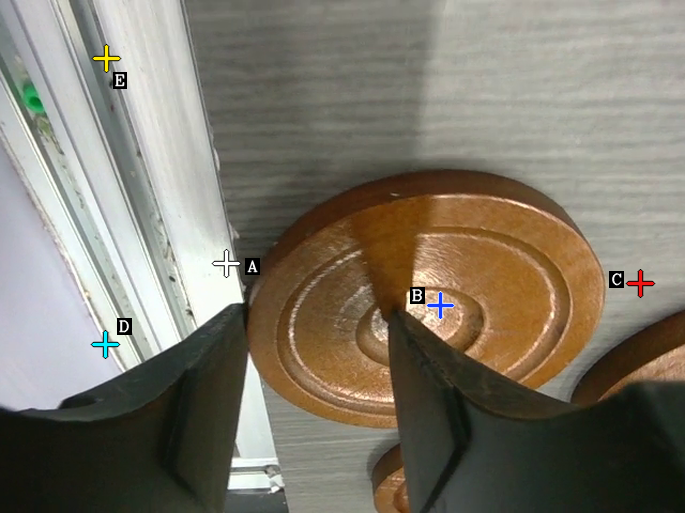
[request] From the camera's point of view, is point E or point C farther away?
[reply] Point C.
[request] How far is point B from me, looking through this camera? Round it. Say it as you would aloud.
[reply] Fourteen centimetres.
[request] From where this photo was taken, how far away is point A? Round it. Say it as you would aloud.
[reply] Fourteen centimetres.
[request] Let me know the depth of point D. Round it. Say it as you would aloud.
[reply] Twenty-three centimetres.
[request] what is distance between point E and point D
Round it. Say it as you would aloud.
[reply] Sixteen centimetres.
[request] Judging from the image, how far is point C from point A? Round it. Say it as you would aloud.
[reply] Thirteen centimetres.
